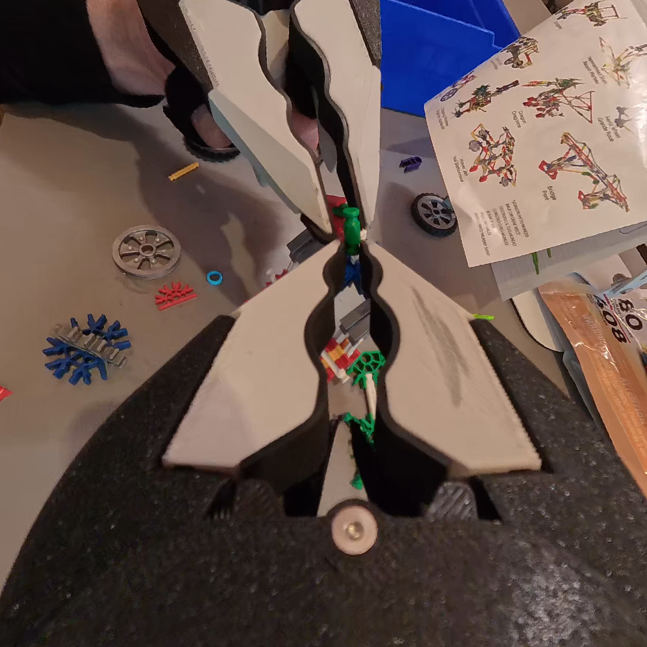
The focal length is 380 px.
How far into the scene is the instruction sheet seen at (592,125), counting from the camera? -> 0.196 m
Can you tell me which is farther away, the black wheel seen at (434,214) or the short green rod seen at (350,224)? -> the black wheel
what depth is pixel (24,173) at -> 0.257 m
Measure how far the short green rod seen at (350,224) and the black wheel seen at (434,214) are from each other. -> 0.224 m
How far away does the grey wheel hub seen at (146,251) sit from the point where this was shot? -> 0.255 m
